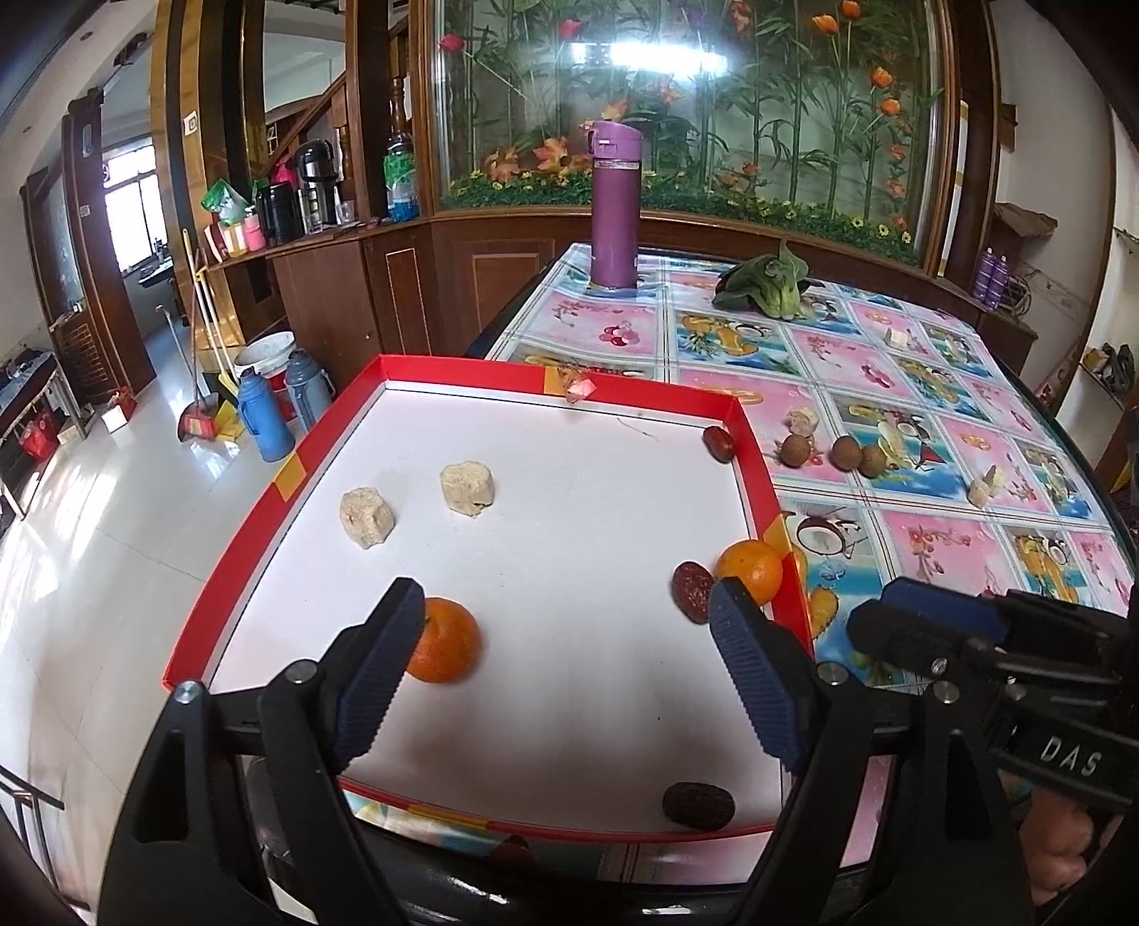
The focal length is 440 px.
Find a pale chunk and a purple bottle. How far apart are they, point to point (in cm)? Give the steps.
Pale chunk: pixel (468, 484), depth ≈ 21.7 cm
Purple bottle: pixel (614, 146), depth ≈ 41.5 cm
Offset in the image plane ≈ 40.5 cm
Depth offset = 41.5 - 21.7 = 19.8 cm
Distance = sqrt(offset in the image plane^2 + depth offset^2) = sqrt(40.5^2 + 19.8^2) = 45.1 cm
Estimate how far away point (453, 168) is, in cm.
118.8
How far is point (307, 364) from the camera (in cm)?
134.3
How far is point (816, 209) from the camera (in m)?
1.106
